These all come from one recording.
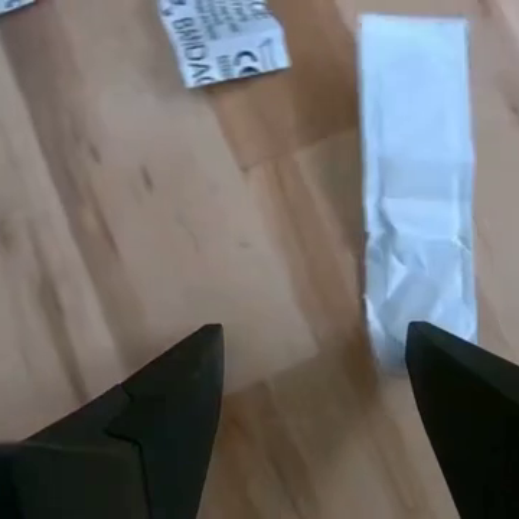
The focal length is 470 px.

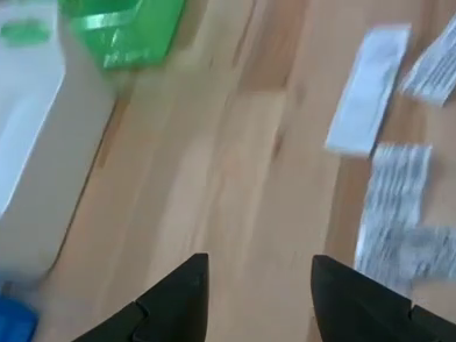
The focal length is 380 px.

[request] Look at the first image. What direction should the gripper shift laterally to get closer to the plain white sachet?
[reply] right
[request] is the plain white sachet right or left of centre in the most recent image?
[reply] right
